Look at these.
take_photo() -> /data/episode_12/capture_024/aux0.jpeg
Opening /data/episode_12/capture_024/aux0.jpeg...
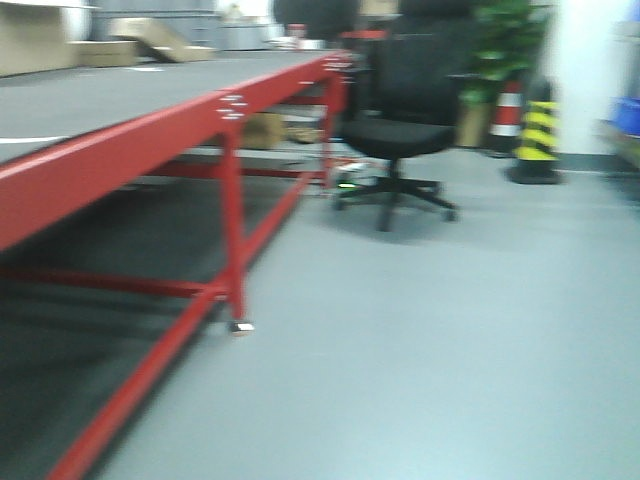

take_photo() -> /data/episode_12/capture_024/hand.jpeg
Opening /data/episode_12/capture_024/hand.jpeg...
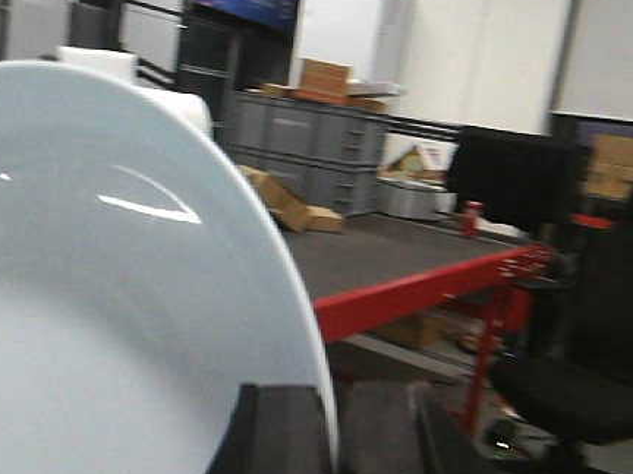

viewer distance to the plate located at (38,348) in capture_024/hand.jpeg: 174 mm
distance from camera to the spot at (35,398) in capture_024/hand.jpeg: 171 mm
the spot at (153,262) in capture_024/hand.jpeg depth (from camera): 162 mm
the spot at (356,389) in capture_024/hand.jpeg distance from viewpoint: 111 mm
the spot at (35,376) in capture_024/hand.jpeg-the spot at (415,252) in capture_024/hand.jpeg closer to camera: the spot at (35,376) in capture_024/hand.jpeg
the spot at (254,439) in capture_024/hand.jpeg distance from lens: 99 mm
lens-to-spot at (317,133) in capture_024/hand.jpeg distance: 2531 mm
